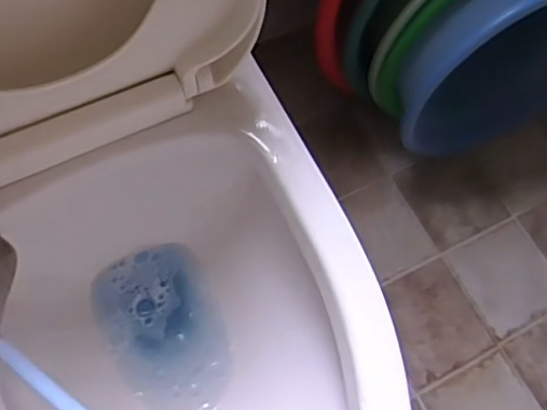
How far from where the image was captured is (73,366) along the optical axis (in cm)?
70.7

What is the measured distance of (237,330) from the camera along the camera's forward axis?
2.198 ft

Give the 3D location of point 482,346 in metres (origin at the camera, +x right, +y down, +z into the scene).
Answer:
(0.303, 0.201, 0.919)

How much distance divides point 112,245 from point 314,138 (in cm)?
53.5

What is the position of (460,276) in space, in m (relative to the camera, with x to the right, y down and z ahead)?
(0.283, 0.105, 0.948)

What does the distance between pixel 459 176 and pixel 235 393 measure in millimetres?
549

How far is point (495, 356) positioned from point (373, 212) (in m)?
0.298

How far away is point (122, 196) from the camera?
2.224ft

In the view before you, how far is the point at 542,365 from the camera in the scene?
915 millimetres

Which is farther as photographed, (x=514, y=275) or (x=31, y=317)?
(x=514, y=275)

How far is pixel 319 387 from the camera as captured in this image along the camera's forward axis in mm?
629

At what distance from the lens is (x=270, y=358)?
2.146 feet

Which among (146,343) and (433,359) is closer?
(146,343)

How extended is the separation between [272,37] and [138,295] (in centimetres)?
58.0

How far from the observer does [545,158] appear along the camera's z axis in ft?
3.456

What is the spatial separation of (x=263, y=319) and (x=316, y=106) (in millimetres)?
541

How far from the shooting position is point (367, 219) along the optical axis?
1091 mm

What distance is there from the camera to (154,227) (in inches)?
27.12

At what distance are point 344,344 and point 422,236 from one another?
50.1 cm

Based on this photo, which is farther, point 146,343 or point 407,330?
point 407,330

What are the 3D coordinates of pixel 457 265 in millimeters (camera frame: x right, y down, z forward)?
(282, 89, 954)
